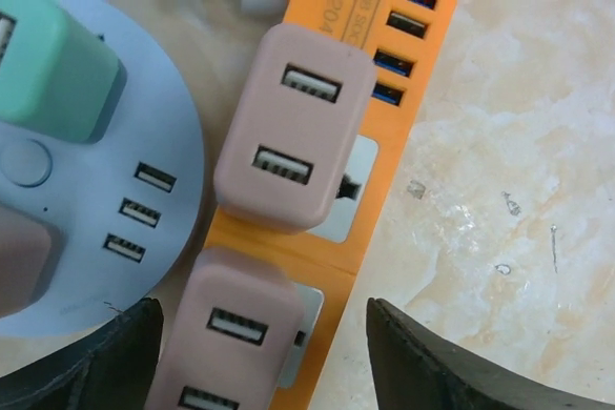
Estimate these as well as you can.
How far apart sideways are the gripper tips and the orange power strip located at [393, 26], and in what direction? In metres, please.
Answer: Right by 0.040 metres.
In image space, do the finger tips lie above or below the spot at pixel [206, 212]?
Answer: Below.
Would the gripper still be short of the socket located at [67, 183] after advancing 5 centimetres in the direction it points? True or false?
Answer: False.
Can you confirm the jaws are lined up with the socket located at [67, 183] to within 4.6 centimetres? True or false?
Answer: False.
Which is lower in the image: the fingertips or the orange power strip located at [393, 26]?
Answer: The fingertips.
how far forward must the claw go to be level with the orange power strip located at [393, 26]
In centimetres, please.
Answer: 6.1 centimetres.
